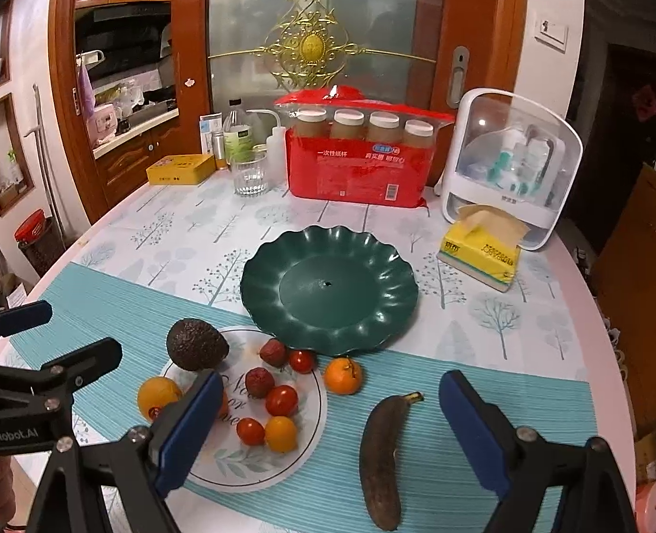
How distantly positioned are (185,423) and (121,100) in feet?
6.25

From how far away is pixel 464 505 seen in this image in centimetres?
19.5

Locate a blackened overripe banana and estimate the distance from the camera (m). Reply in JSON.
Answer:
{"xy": [381, 459], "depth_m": 0.216}

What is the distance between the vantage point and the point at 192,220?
1.790ft

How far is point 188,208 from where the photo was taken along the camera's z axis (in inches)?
22.96

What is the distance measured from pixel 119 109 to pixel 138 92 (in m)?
0.24

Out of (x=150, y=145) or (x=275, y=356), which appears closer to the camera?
(x=275, y=356)

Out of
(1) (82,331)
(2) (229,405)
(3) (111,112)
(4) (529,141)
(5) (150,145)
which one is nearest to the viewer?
(2) (229,405)

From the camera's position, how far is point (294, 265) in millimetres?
444

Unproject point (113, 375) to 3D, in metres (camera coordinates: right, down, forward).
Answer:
(-0.282, 0.135, 0.284)

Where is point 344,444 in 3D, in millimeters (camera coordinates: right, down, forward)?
(16, 179, 254)

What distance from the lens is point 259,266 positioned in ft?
1.38

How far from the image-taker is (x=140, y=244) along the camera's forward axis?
19.18 inches

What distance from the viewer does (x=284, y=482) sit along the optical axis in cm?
22.1

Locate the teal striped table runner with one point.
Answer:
(473,373)

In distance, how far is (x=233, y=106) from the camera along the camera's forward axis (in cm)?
61.8

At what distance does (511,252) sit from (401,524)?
1.407 feet

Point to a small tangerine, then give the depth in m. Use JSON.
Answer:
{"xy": [342, 376], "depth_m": 0.283}

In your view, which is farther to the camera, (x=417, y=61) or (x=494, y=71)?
(x=417, y=61)

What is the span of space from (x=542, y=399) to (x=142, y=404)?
479 mm
